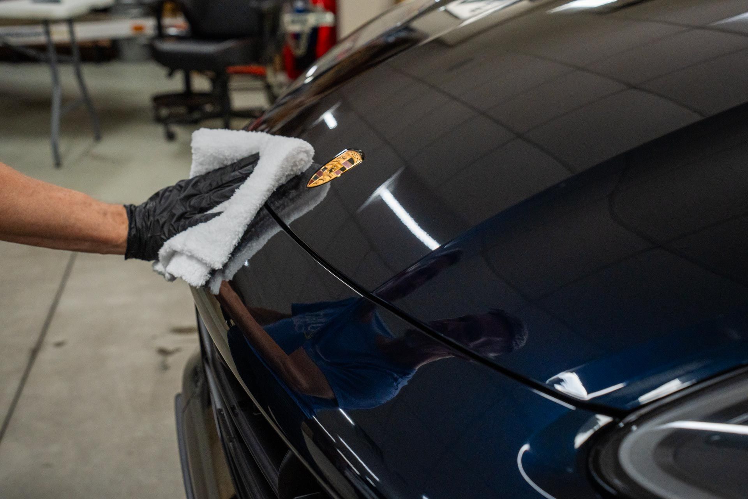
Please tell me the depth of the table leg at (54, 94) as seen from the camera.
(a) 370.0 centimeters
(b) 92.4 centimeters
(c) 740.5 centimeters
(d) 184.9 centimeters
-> a
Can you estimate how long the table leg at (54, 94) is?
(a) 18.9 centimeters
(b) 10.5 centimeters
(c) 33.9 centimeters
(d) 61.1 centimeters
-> d
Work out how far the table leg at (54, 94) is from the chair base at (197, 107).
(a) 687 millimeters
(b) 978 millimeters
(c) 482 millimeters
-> b
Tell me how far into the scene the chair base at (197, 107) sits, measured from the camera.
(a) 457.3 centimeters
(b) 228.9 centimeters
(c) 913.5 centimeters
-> a
